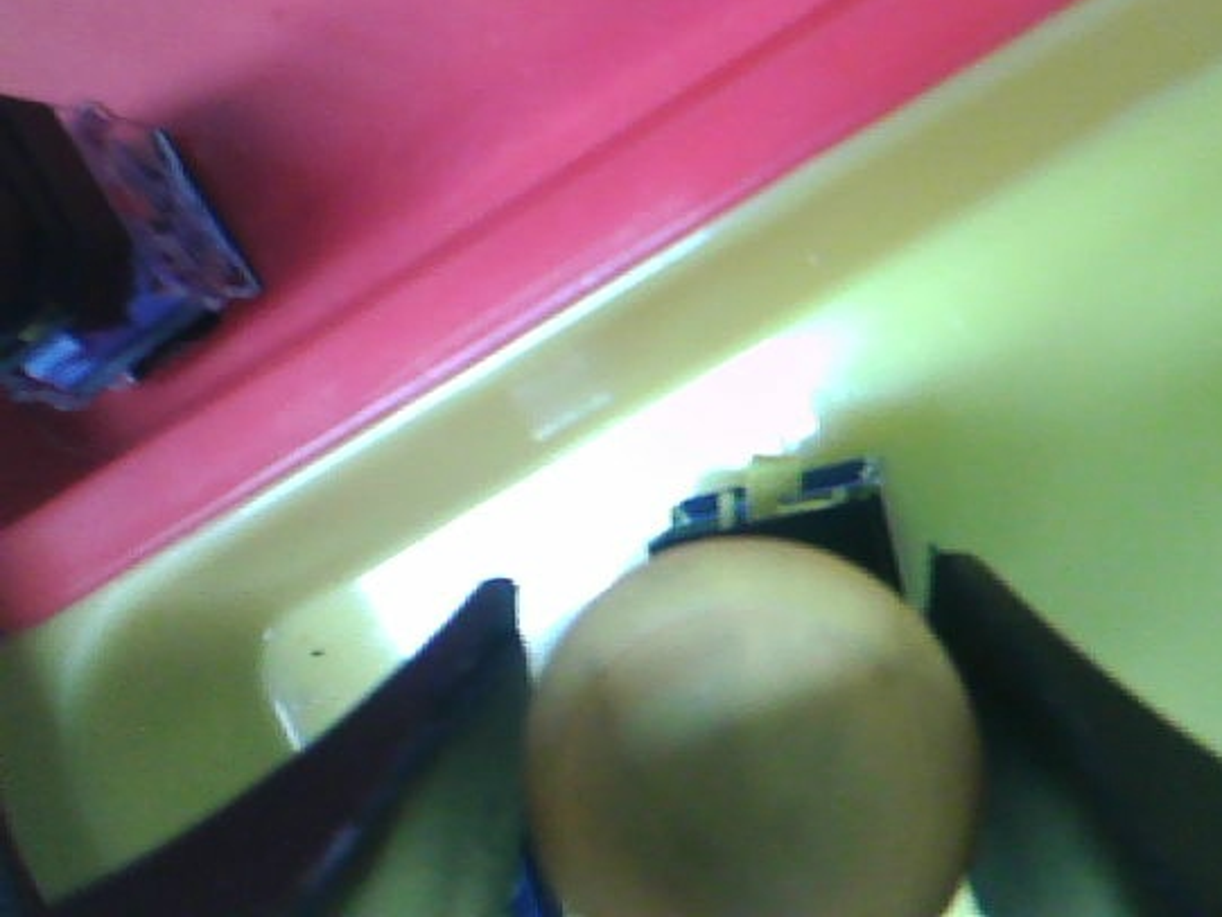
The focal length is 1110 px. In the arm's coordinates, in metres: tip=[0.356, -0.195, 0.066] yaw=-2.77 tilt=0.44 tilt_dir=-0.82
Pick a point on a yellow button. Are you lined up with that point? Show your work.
Yellow button: at (760, 737)
Where the gripper would land: (745, 654)
Error right in the image ≈ 0.006 m
Error up in the image ≈ -0.001 m
Image right, in the arm's axes = (cos(yaw), sin(yaw)) = (cos(-2.77), sin(-2.77)) = (-0.932, -0.363)
Image up, in the arm's axes = (-sin(yaw), cos(yaw)) = (0.363, -0.932)
Move = error right × image right + error up × image up = 0.006 × (-0.932, -0.363) + (-0.001) × (0.363, -0.932) = (-0.006, -0.001) m
New position = tip + move = (0.356, -0.195) + (-0.006, -0.001) = (0.350, -0.196) m
Distance to move = √((-0.006)² + (-0.001)²) = 0.006 m
Lined up (within 0.02 m)? 0.006 < 0.02, so yes
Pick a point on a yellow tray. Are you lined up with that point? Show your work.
Yellow tray: at (1175, 285)
Where the gripper would land: (745, 654)
Error right in the image ≈ 0.055 m
Error up in the image ≈ 0.041 m
Image right, in the arm's axes = (cos(yaw), sin(yaw)) = (cos(-2.77), sin(-2.77)) = (-0.932, -0.363)
Image up, in the arm's axes = (-sin(yaw), cos(yaw)) = (0.363, -0.932)
Move = error right × image right + error up × image up = 0.055 × (-0.932, -0.363) + 0.041 × (0.363, -0.932) = (-0.036, -0.058) m
New position = tip + move = (0.356, -0.195) + (-0.036, -0.058) = (0.320, -0.253) m
Distance to move = √((-0.036)² + (-0.058)²) = 0.068 m
Lined up (within 0.02 m)? 0.068 ≥ 0.02, so no
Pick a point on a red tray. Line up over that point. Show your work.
Red tray: at (452, 37)
Where the gripper would land: (745, 654)
Error right in the image ≈ -0.052 m
Error up in the image ≈ 0.085 m
Image right, in the arm's axes = (cos(yaw), sin(yaw)) = (cos(-2.77), sin(-2.77)) = (-0.932, -0.363)
Image up, in the arm's axes = (-sin(yaw), cos(yaw)) = (0.363, -0.932)
Move = error right × image right + error up × image up = -0.052 × (-0.932, -0.363) + 0.085 × (0.363, -0.932) = (0.079, -0.060) m
New position = tip + move = (0.356, -0.195) + (0.079, -0.060) = (0.435, -0.255) m
Distance to move = √(0.079² + (-0.060)²) = 0.099 m
Lined up before moving (within 0.02 m)? 0.099 ≥ 0.02, so no
